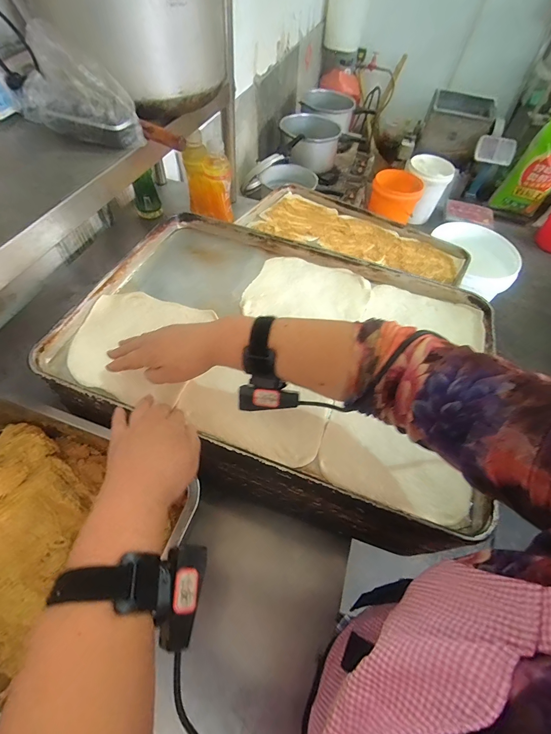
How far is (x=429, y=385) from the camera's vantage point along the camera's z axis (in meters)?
0.27

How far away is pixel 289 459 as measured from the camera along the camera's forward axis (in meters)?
0.40

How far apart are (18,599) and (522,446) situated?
1.709ft

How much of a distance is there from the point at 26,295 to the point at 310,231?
28.76 inches

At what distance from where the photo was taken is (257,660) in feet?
2.24

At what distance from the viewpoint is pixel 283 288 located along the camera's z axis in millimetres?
558

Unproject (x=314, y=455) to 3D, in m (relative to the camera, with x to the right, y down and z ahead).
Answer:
(0.048, 0.109, 0.403)

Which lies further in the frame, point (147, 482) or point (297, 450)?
point (297, 450)

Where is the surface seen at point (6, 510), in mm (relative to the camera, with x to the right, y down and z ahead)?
(-322, 172, 393)

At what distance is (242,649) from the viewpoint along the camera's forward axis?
0.69 metres

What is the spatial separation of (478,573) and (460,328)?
41.1 centimetres

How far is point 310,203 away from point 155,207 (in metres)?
0.46

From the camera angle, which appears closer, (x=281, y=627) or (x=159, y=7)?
(x=159, y=7)

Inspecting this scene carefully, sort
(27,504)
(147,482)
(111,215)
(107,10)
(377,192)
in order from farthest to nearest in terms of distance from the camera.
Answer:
(377,192), (111,215), (107,10), (27,504), (147,482)

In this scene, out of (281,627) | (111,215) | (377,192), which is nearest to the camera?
(281,627)

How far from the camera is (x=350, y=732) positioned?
0.23 m

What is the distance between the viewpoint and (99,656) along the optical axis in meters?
0.19

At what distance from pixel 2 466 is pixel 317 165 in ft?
6.47

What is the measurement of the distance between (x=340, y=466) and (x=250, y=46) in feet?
6.00

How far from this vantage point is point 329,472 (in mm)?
395

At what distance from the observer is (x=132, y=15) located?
0.50m

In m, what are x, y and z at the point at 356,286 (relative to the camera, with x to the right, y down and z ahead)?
(0.142, -0.141, 0.576)

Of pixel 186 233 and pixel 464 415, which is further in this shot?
pixel 186 233
